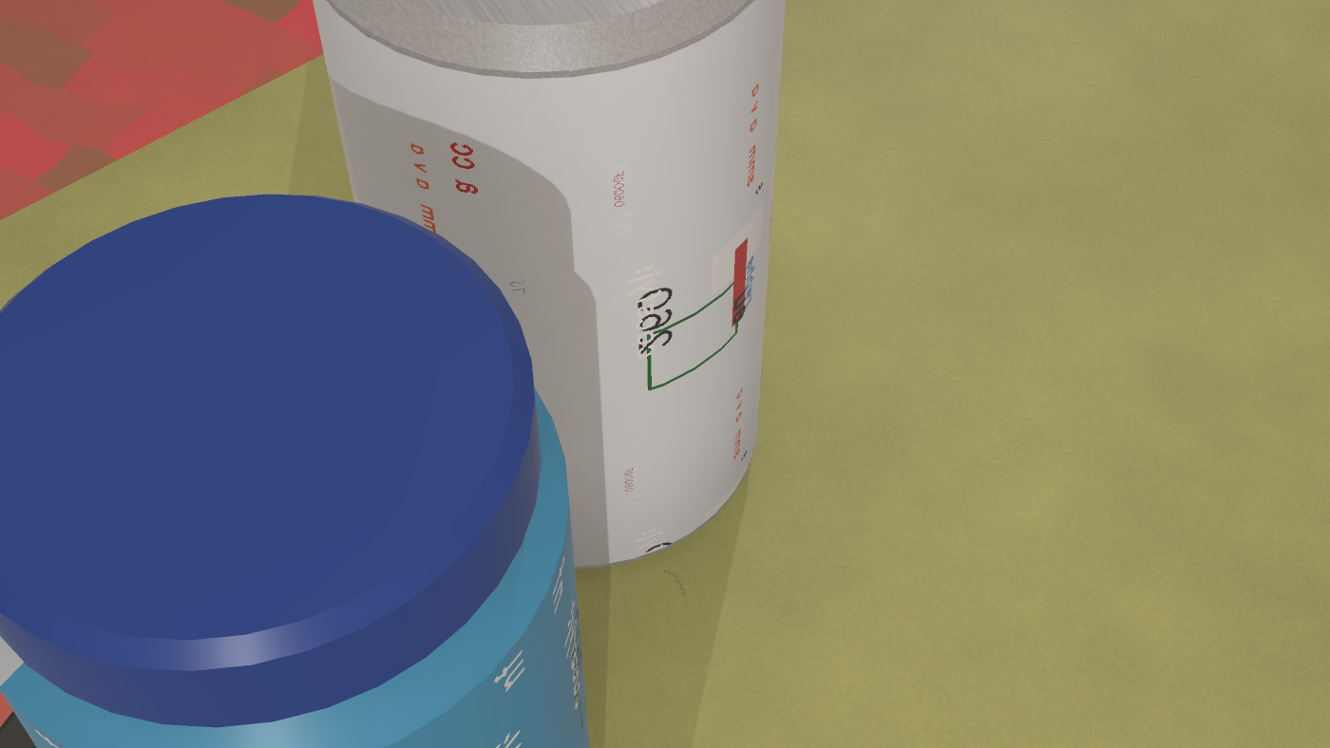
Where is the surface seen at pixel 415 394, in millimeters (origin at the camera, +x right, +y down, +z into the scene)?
(-25, 2, 170)

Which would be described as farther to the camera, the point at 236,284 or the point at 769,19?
the point at 769,19

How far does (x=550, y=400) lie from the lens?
0.260m

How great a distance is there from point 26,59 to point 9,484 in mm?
1713

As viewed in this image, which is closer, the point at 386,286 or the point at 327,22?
the point at 386,286

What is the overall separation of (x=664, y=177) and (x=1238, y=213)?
0.177 m

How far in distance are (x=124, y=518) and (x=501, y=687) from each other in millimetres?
42

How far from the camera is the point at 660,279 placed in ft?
0.801

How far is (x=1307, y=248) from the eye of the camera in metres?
0.351

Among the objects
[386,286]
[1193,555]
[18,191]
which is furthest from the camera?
[18,191]

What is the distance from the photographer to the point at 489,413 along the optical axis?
0.553ft

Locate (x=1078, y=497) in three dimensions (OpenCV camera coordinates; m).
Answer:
(0.076, 0.023, 0.312)

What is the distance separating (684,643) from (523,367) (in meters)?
0.130

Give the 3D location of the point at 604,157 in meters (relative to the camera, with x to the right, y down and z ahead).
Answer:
(-0.008, -0.028, 0.222)

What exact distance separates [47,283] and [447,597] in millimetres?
57

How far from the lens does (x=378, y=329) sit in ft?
0.576

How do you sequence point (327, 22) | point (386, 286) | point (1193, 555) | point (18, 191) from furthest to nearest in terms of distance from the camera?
1. point (18, 191)
2. point (1193, 555)
3. point (327, 22)
4. point (386, 286)

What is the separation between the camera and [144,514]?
0.161 m

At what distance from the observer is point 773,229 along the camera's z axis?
355 millimetres

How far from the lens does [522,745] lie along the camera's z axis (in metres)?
0.191

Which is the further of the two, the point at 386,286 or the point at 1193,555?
the point at 1193,555

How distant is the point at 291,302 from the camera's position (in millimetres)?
178

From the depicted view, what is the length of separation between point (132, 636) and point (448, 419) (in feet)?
0.119
